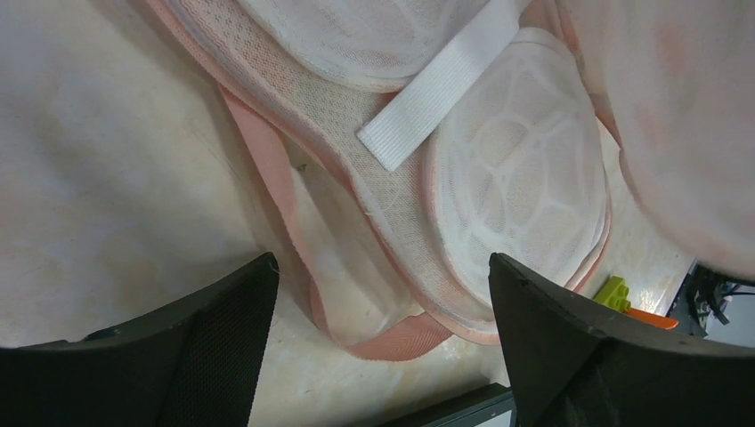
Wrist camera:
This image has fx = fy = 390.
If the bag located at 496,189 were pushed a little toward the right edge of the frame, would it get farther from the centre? yes
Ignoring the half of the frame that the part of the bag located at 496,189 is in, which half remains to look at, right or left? left
